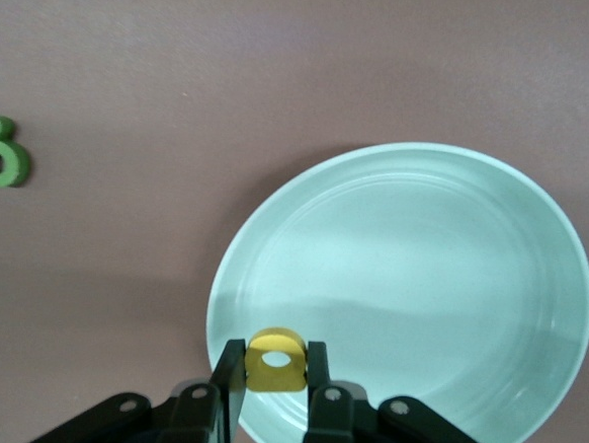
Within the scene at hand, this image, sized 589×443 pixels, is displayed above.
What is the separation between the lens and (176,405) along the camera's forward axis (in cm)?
11.3

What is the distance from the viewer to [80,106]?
19.7cm

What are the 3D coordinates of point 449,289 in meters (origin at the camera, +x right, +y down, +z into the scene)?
(0.087, 0.038, 0.216)

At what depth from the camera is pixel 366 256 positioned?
8.33 inches

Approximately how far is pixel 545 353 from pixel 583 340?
0.80 inches

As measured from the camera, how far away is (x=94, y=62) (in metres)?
0.192

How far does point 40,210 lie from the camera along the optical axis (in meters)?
0.211

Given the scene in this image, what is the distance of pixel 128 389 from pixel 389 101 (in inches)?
8.81

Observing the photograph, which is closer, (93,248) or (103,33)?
(103,33)

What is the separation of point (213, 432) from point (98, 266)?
0.489 ft

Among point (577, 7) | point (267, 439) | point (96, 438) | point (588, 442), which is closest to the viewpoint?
point (96, 438)

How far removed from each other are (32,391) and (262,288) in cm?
15.8

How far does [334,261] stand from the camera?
0.695 feet

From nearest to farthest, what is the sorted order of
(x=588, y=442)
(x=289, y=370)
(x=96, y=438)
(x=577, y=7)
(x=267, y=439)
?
1. (x=96, y=438)
2. (x=289, y=370)
3. (x=577, y=7)
4. (x=267, y=439)
5. (x=588, y=442)

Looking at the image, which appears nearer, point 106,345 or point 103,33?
point 103,33

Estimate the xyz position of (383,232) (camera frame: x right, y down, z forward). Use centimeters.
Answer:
(4.7, 0.6, 20.8)

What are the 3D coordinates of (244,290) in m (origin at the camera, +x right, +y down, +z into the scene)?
(-0.026, 0.036, 0.208)

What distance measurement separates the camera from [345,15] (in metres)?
0.186

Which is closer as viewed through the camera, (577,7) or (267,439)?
(577,7)

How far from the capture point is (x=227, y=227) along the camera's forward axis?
21.2cm

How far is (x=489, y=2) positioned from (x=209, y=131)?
14.9cm

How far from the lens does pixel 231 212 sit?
210 mm

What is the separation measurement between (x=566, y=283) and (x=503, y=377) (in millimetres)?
67
